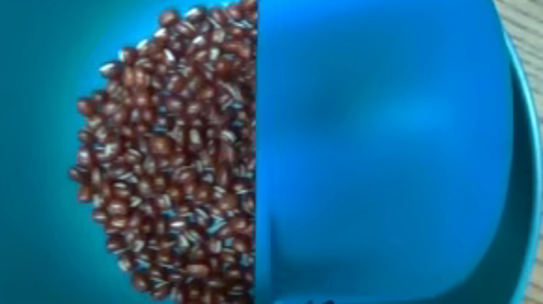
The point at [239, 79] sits 21.3 cm from the camera.
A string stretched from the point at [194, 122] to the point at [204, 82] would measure 1.4 cm.
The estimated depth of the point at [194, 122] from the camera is 21.5 cm.
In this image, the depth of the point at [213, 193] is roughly 21.6 cm.
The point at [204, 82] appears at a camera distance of 21.4 cm.
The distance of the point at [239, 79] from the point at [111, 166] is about 5.7 cm.
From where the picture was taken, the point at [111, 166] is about 22.1 cm away.
